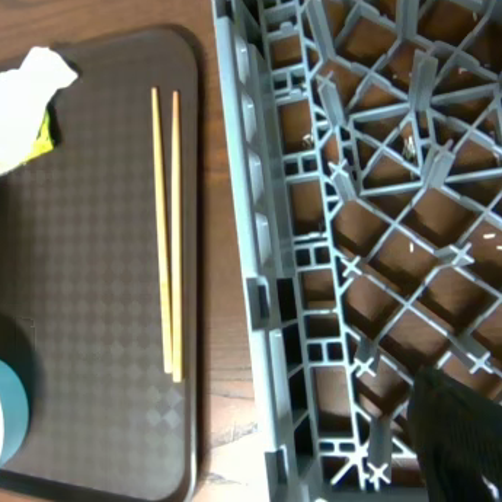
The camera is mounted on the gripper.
**Compute the distance along the gripper's forward axis from the finger tips to the dark brown serving tray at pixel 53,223. Reply in plain English.**
The forward offset of the dark brown serving tray from the gripper's fingertips along the tool axis is 33.9 centimetres.

**The chopstick at pixel 156,111, relative to the gripper: left side or right side? Reply in plain English.**
Relative to the end effector, the chopstick at pixel 156,111 falls on the left.

**hmm, the dark brown serving tray... left of my hand or right? Reply in plain English.**
Aligning the TCP with the dark brown serving tray requires a shift to the left.

**What's the remaining forward stroke to the grey rack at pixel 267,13? Reply in plain English.**
For the fingertips to be even with the grey rack, the arm must advance 33.0 centimetres.

**After going 50 centimetres forward, am I still short of the chopstick at pixel 156,111?**
no

**To grab the grey rack, do I steer left or right? Reply in plain English.**
To bring the tool in line with the grey rack, nudge it right.

